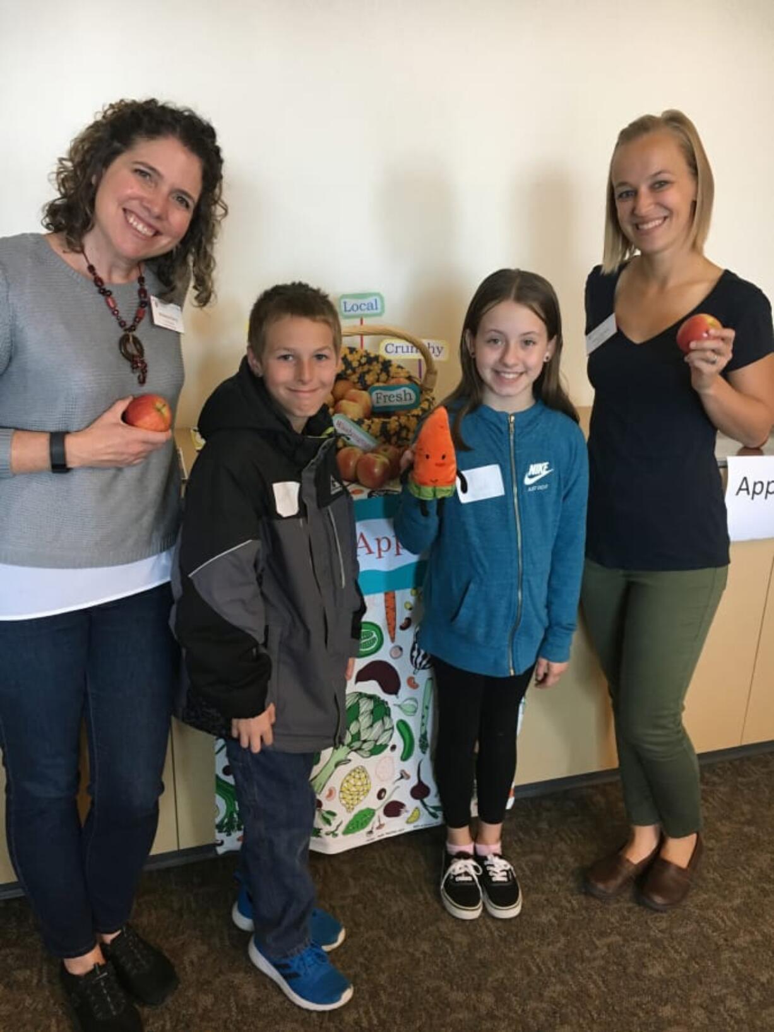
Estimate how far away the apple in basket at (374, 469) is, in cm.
157.8
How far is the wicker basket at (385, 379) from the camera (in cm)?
177.1
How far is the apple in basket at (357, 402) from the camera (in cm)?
171.4
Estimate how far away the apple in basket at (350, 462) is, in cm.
162.9
